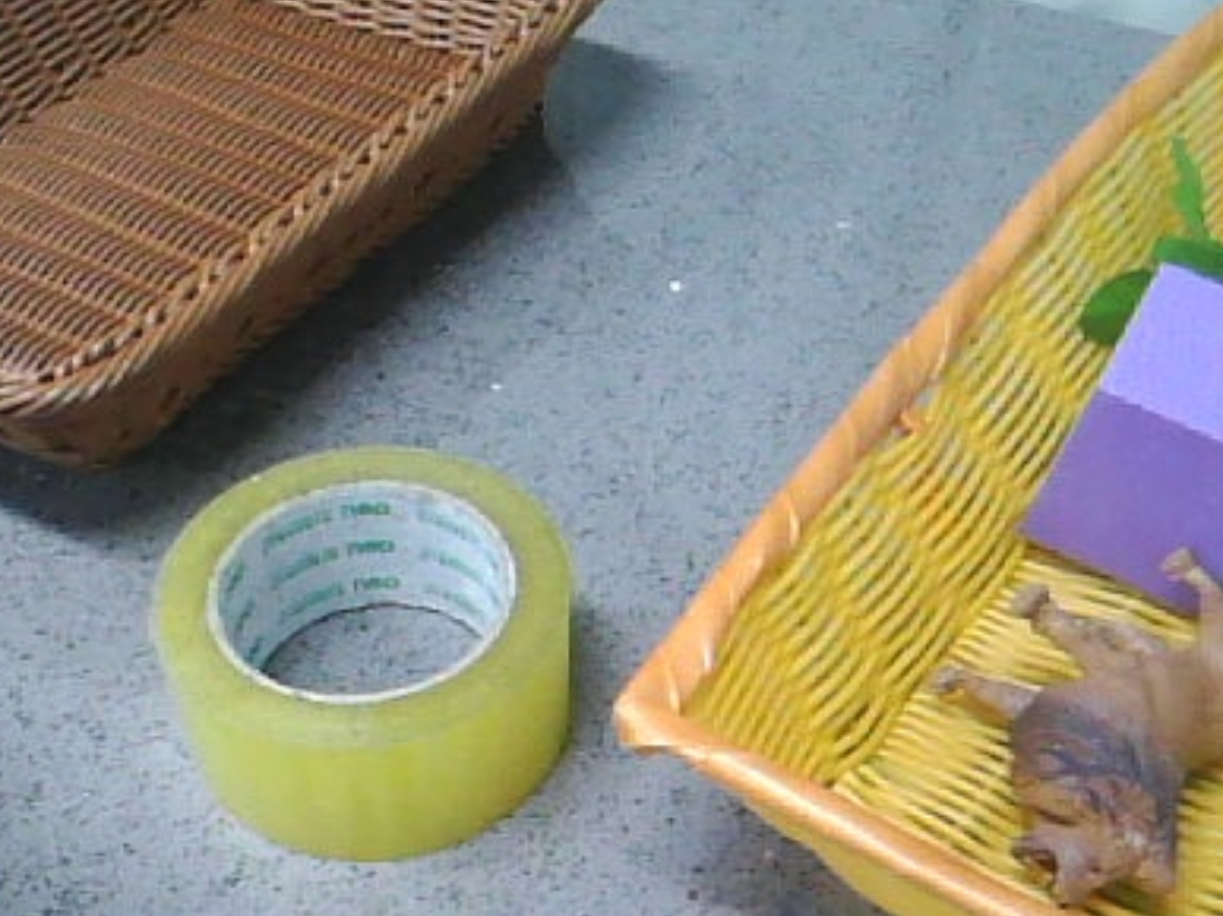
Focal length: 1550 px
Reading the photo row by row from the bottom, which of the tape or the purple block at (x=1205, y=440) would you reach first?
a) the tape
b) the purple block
a)
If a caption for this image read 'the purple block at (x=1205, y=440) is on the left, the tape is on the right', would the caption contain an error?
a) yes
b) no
a)
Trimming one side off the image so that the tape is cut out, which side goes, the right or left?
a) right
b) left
b)
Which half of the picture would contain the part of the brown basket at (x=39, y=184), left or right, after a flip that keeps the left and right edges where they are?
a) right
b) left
b)
